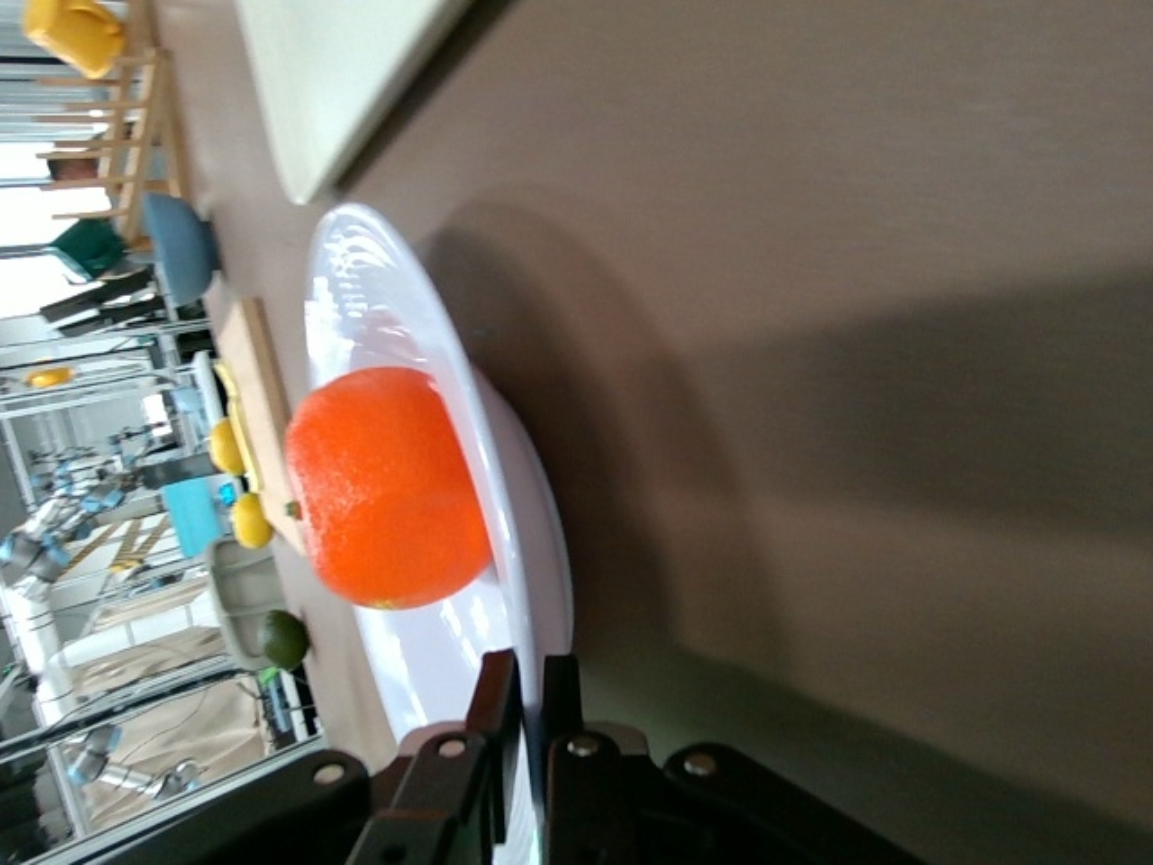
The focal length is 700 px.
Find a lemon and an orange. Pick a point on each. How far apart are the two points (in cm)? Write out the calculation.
Lemon: at (249, 527), depth ≈ 97.4 cm
Orange: at (379, 473), depth ≈ 18.0 cm
Gap in the image plane ≈ 43.0 cm
Depth gap = 97.4 − 18.0 = 79.4 cm
Total distance = √(gap in the image plane² + depth gap²) = √(43.0² + 79.4²) = 90.3 cm
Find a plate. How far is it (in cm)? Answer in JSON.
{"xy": [373, 310], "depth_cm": 22.7}
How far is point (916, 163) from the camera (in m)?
0.09
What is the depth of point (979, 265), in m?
0.09
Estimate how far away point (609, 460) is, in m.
0.17
